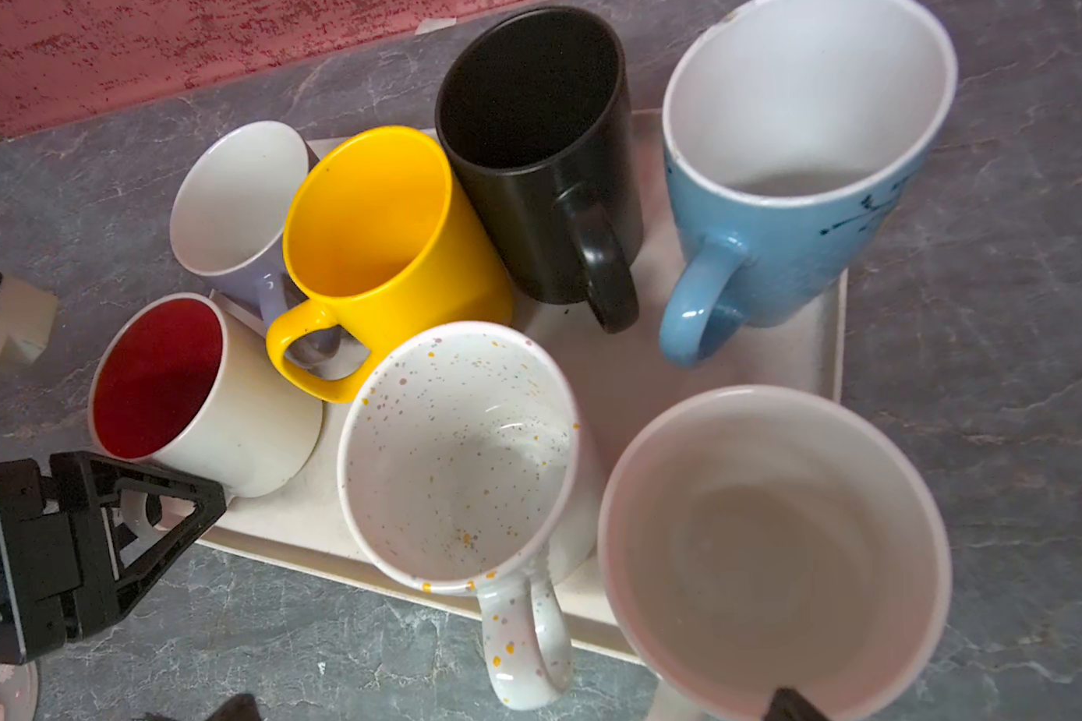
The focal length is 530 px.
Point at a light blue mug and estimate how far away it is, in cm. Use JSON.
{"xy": [812, 88], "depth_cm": 19.5}
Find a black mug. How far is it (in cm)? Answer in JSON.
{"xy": [532, 101], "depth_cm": 24.8}
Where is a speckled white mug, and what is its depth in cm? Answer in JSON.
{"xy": [469, 471], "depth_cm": 26.7}
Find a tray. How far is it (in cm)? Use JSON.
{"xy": [288, 527], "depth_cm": 30.4}
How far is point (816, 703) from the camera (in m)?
0.13
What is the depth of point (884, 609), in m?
0.14
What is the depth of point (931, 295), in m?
0.24
